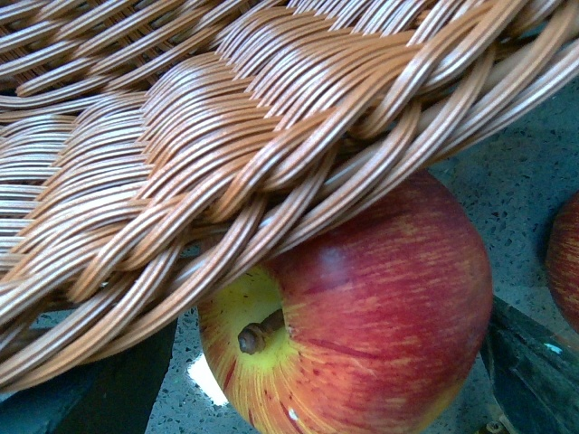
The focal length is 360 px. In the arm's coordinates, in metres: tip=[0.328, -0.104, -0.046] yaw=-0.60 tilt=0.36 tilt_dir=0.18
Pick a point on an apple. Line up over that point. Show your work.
Apple: at (368, 348)
Where the gripper would land: (320, 297)
Gap right in the picture ~ -0.007 m (measured in the arm's xy plane; from this camera angle, the point appears right of the landing spot)
Gap up in the picture ~ 0.012 m (measured in the arm's xy plane; from this camera angle, the point appears below the landing spot)
Picture right, in the arm's axes = (cos(yaw), sin(yaw)) = (cos(-0.60), sin(-0.60)) = (0.825, -0.565)
Picture up, in the arm's axes = (-sin(yaw), cos(yaw)) = (0.565, 0.825)
Move = gap right * picture right + gap up * picture up = -0.007 * (0.825, -0.565) + 0.012 * (0.565, 0.825) = (0.001, 0.014) m
Target = tip + move = (0.328, -0.104) + (0.001, 0.014) = (0.329, -0.090) m
Distance to move = sqrt(0.001**2 + 0.014**2) = 0.014 m
Lined up before moving (within 0.02 m)? 0.014 < 0.02, so yes
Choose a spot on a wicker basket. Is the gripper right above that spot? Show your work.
Wicker basket: at (123, 210)
Where the gripper would land: (320, 297)
Gap right in the picture ~ -0.044 m
Gap up in the picture ~ 0.034 m
Picture right, in the arm's axes = (cos(yaw), sin(yaw)) = (cos(-0.60), sin(-0.60)) = (0.825, -0.565)
Picture up, in the arm's axes = (-sin(yaw), cos(yaw)) = (0.565, 0.825)
Move = gap right * picture right + gap up * picture up = -0.044 * (0.825, -0.565) + 0.034 * (0.565, 0.825) = (-0.017, 0.053) m
Target = tip + move = (0.328, -0.104) + (-0.017, 0.053) = (0.311, -0.051) m
Distance to move = sqrt((-0.017)**2 + 0.053**2) = 0.056 m
Lined up (within 0.02 m)? 0.056 >= 0.02, so no
